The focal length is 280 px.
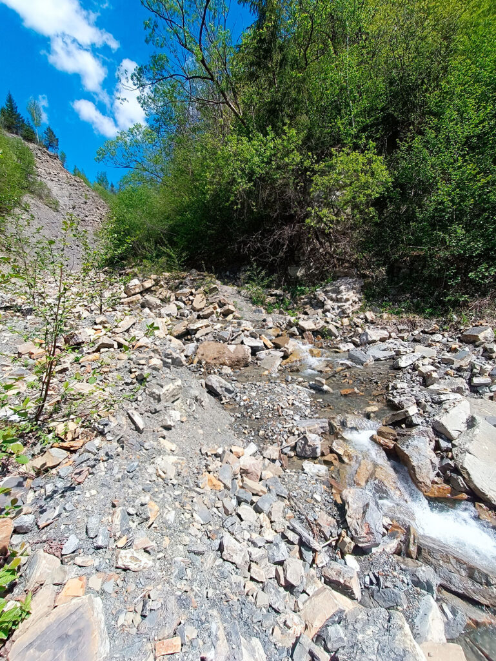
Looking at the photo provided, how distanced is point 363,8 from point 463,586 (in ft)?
45.9

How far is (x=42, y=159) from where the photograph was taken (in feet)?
73.3

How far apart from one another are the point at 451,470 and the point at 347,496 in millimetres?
1371

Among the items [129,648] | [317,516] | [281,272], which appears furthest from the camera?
[281,272]

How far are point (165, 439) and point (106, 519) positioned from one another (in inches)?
40.8

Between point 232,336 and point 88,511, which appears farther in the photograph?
point 232,336

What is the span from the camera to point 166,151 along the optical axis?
12539 millimetres

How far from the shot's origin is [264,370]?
18.5 ft

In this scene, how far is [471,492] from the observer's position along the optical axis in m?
3.04

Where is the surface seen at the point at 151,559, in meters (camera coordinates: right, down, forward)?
(-0.71, 1.68, 2.06)

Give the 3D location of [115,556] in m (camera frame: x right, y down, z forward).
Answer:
(-0.95, 1.61, 2.00)

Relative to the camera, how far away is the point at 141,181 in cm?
1350

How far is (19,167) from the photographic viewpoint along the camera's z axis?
1569 centimetres

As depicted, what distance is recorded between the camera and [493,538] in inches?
105

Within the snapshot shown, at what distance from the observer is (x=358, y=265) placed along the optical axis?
8.99 meters

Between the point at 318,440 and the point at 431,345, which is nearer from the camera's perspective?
the point at 318,440

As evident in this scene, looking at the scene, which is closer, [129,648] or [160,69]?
[129,648]

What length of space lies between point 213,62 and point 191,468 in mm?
13314

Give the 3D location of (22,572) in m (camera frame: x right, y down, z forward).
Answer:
(-1.42, 1.52, 1.76)

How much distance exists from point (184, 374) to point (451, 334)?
19.2ft

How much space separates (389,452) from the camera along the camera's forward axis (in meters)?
3.64

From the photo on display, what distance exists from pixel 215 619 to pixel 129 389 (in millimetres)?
2510

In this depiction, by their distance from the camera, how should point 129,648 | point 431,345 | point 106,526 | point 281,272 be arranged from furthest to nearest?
1. point 281,272
2. point 431,345
3. point 106,526
4. point 129,648
